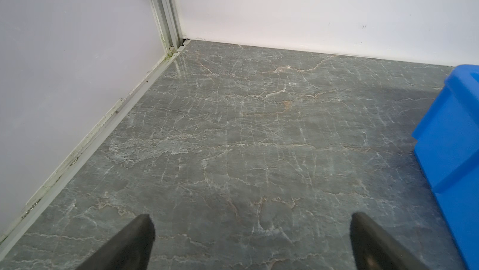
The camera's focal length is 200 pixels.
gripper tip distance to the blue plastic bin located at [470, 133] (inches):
7
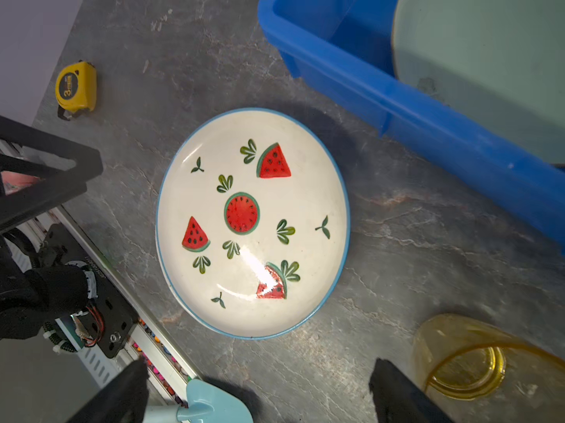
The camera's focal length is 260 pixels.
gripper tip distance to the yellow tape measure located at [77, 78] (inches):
17
